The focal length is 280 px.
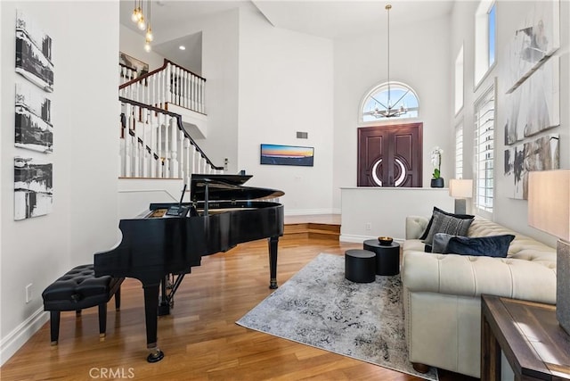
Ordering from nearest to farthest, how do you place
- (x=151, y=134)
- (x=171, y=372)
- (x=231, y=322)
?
(x=171, y=372) < (x=231, y=322) < (x=151, y=134)

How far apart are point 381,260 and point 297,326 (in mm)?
1673

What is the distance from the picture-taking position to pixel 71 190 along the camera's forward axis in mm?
2830

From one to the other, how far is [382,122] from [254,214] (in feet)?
18.7

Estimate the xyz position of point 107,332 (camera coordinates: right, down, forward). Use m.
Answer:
(-1.40, 1.12, 2.25)

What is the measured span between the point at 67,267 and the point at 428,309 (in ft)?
10.4

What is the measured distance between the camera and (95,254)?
5.98 feet

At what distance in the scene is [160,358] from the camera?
1925 mm

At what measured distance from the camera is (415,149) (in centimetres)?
698

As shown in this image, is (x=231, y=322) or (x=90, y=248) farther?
(x=90, y=248)

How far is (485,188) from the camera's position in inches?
139

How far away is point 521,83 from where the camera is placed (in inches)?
96.0

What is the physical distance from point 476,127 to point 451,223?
67.0 inches

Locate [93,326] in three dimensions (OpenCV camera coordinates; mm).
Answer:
(-1581, 1115, 2348)

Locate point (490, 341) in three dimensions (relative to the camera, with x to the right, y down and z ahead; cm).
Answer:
(103, 76, 144)

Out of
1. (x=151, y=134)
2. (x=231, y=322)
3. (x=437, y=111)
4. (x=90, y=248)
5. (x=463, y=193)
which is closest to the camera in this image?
(x=231, y=322)

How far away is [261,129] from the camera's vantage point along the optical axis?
7031 millimetres

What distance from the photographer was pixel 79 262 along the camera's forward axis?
296cm

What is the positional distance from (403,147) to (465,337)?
6.13 meters

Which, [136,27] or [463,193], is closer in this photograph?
[463,193]

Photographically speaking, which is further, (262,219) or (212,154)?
(212,154)

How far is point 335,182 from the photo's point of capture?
7.76 m

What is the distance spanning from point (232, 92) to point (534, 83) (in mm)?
5868
